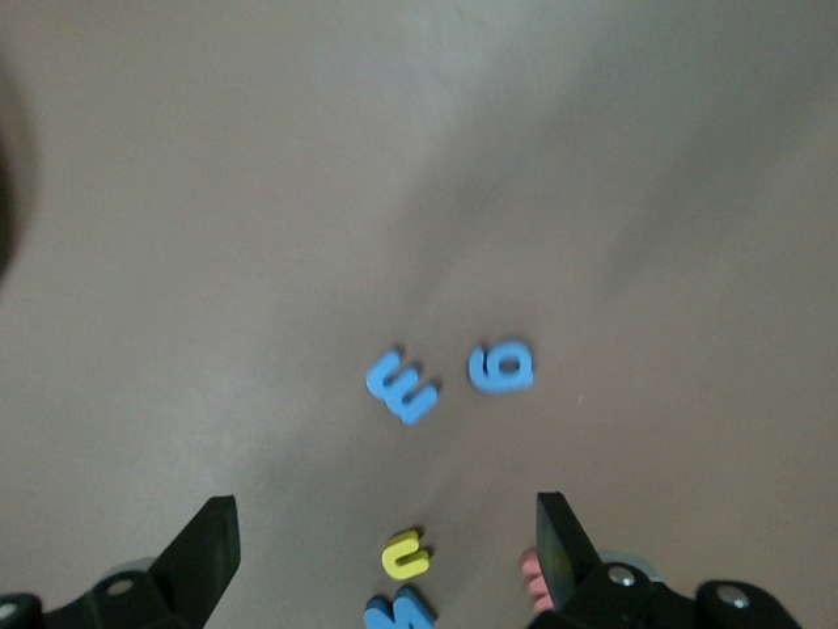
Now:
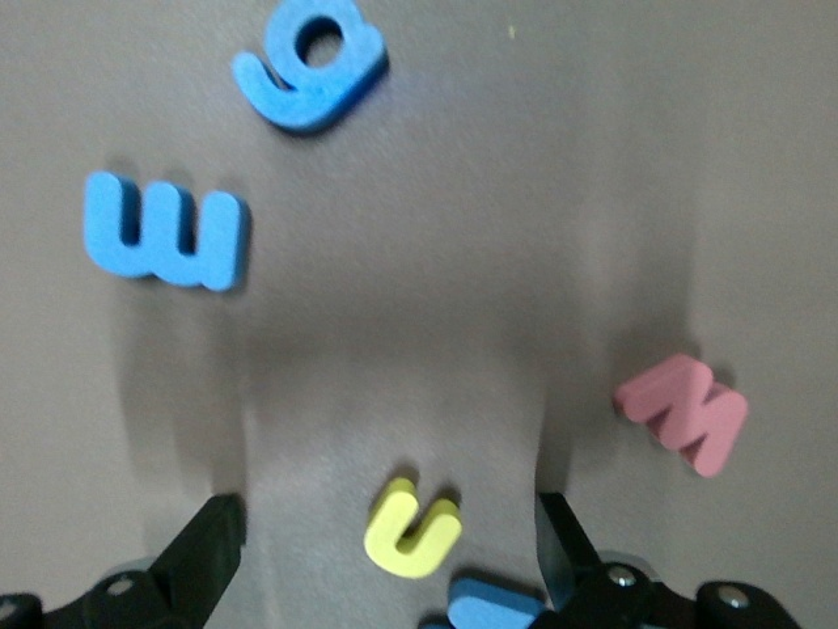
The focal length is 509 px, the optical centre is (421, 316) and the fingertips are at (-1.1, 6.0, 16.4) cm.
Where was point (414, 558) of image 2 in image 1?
[399, 569]
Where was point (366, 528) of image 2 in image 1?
[386, 547]
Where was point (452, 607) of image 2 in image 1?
[397, 599]
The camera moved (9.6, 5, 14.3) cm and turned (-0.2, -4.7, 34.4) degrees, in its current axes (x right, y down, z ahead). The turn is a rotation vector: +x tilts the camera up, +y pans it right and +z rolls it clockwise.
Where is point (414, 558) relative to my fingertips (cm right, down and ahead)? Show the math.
In image 1: (399, 569)
Lens distortion: small
Without the rotation = (399, 569) rotated by (0.2, 4.7, -34.4) degrees = (586, 525)
Shift in x = 586 - 414 = 172 px
Pixels from centre = 586 - 421 = 165 px
Depth = (focal length * move right - pixels from centre * move ahead) / shift = (509 * 9.6 - 165 * 14.3) / 172 = (4886.4 - 2359.5) / 172 = 2526.9 / 172 = 14.7 cm
Right of the camera = (x - centre x) * depth / focal length = (414 - 421) * 14.7 / 509 = -0.2 cm
Down from the camera = (y - centre y) * depth / focal length = (558 - 316) * 14.7 / 509 = 7.0 cm
Offset = (right, down, depth) - fingertips = (-0.2, 7.0, 14.7) - (-1.1, 6.0, 16.4) = (0.9, 1.0, -1.7) cm
Is that point where the fingertips would close? yes
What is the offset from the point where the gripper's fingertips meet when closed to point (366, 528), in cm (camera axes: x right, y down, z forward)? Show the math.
In image 1: (386, 547)
Lens distortion: small
Without the rotation = (386, 547) rotated by (0.2, 4.7, -34.4) degrees = (562, 514)
Shift in x = 562 - 366 = 196 px
Pixels from centre = 562 - 421 = 141 px
Depth = (focal length * move right - pixels from centre * move ahead) / shift = (509 * 9.6 - 141 * 14.3) / 196 = (4886.4 - 2016.3) / 196 = 2870.1 / 196 = 14.6 cm
Right of the camera = (x - centre x) * depth / focal length = (366 - 421) * 14.6 / 509 = -1.6 cm
Down from the camera = (y - centre y) * depth / focal length = (528 - 316) * 14.6 / 509 = 6.1 cm
Offset = (right, down, depth) - fingertips = (-1.6, 6.1, 14.6) - (-1.1, 6.0, 16.4) = (-0.5, 0.1, -1.8) cm
Is that point where the fingertips would close? yes
